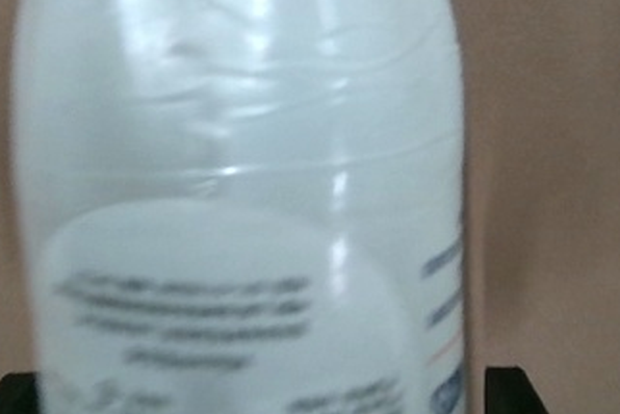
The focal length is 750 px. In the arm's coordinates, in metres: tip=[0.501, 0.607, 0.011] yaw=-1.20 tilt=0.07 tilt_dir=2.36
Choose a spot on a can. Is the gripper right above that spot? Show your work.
Can: pixel (243, 147)
Going straight down, the gripper lands at: (274, 343)
Gap right in the picture ≈ 0.005 m, ignoring height (the point only appears left of the landing spot because of the viewpoint)
Gap up in the picture ≈ 0.062 m
Picture right, in the arm's axes = (cos(yaw), sin(yaw)) = (cos(-1.20), sin(-1.20)) = (0.362, -0.932)
Picture up, in the arm's axes = (-sin(yaw), cos(yaw)) = (0.932, 0.362)
Move = gap right × picture right + gap up × picture up = 0.005 × (0.362, -0.932) + 0.062 × (0.932, 0.362) = (0.060, 0.018) m
Target = tip + move = (0.501, 0.607) + (0.060, 0.018) = (0.561, 0.625) m
Length of the move = √(0.060² + 0.018²) = 0.063 m
Lined up (within 0.02 m)? 0.063 ≥ 0.02, so no
